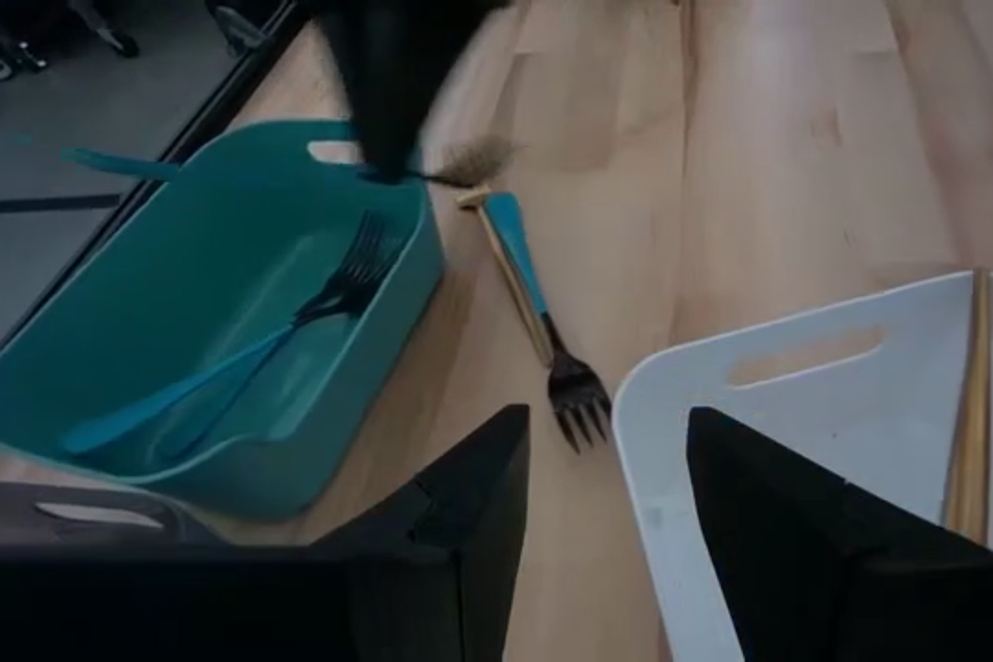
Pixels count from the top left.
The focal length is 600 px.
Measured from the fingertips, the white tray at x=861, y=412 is seventeen centimetres away.
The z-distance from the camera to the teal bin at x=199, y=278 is thirty-four centimetres.
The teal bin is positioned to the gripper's left.
